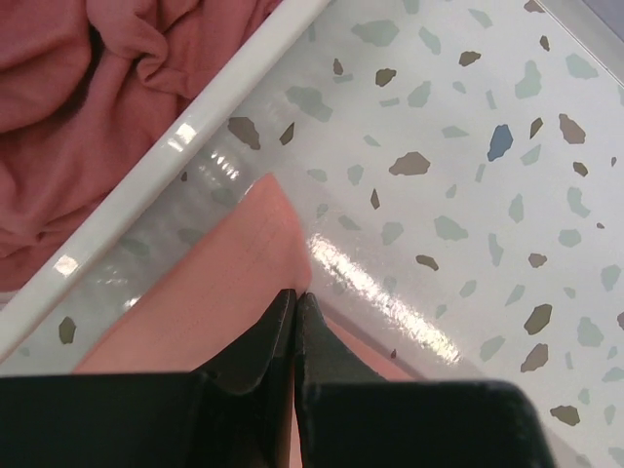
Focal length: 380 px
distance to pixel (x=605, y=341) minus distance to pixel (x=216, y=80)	11.1 centimeters
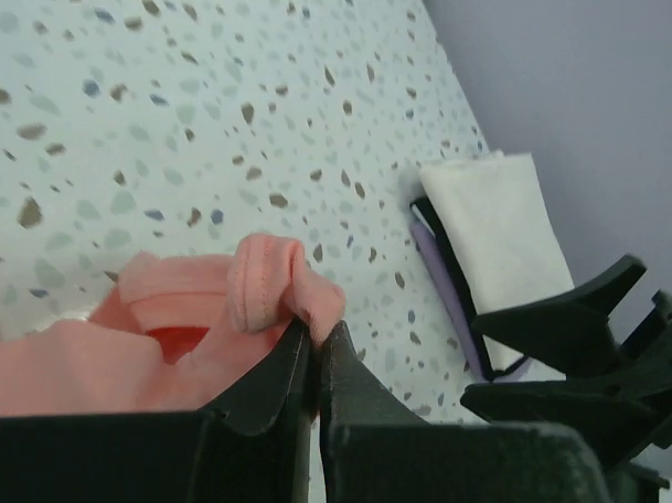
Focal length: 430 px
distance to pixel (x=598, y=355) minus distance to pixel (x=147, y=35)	-13.3 centimeters
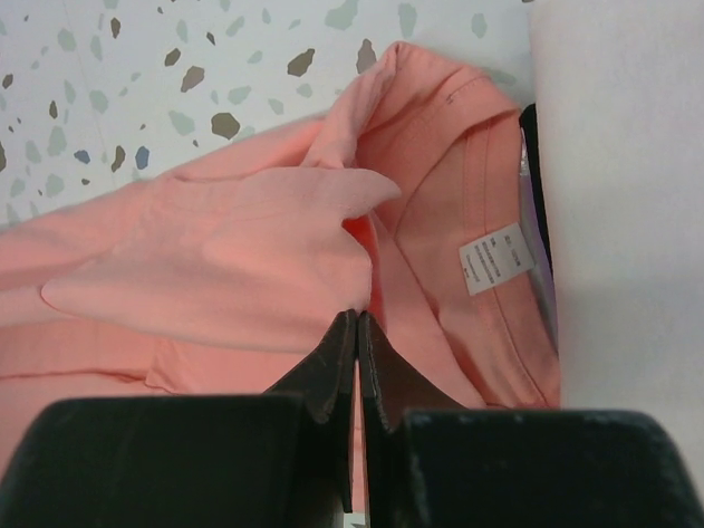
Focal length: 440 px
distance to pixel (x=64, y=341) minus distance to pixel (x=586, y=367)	19.8 centimeters
